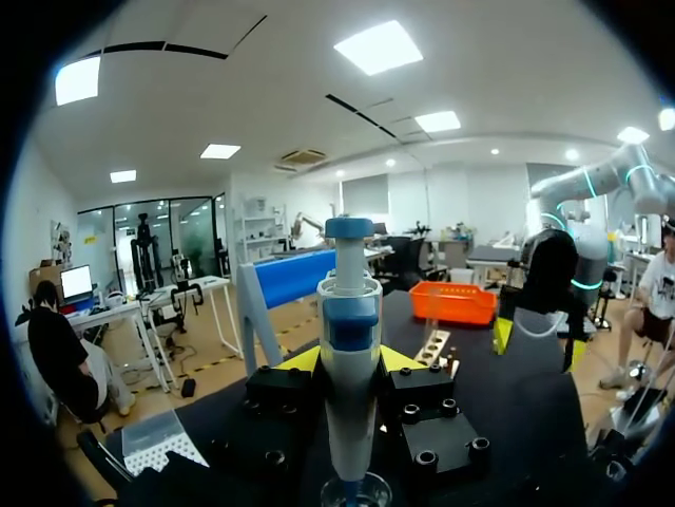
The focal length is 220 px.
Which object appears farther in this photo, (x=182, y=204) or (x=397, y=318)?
(x=182, y=204)

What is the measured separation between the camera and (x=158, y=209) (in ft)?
12.601

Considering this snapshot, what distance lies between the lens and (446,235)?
4.042 m

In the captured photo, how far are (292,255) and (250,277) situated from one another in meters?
3.031

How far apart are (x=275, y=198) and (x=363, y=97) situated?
3605 mm

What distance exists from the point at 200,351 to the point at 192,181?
4342 mm

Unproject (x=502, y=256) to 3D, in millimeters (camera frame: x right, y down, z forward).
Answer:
(1484, -79, 1791)

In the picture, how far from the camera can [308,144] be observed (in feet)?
11.565

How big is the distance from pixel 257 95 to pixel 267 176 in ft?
10.890

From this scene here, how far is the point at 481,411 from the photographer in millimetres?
278

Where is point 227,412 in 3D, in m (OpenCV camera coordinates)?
(-0.229, 0.281, 0.311)

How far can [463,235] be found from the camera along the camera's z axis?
3.795m

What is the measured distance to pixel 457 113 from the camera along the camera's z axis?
91.38 inches

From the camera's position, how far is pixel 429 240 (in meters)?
4.175

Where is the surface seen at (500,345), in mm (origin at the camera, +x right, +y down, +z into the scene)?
(162, 87, 187)

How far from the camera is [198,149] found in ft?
8.837

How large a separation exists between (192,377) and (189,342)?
767 millimetres

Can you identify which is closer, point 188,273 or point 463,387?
point 463,387

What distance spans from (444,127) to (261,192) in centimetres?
410.5

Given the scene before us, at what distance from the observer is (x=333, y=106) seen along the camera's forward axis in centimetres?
227.4

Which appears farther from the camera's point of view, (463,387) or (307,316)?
(307,316)

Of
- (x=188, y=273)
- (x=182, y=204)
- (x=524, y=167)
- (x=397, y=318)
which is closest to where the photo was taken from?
(x=397, y=318)

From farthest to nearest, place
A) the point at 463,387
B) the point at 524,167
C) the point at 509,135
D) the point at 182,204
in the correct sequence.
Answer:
the point at 182,204, the point at 524,167, the point at 509,135, the point at 463,387
